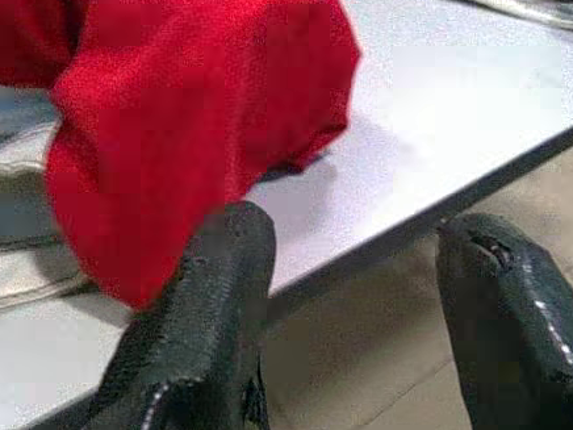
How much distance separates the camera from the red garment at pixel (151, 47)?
roughly 17.2 cm

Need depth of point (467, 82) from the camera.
roughly 34.2 cm

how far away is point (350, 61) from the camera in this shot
roughly 23.7 cm

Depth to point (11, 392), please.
roughly 16.6 cm

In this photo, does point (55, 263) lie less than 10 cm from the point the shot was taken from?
nope

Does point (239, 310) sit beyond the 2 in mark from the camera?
yep

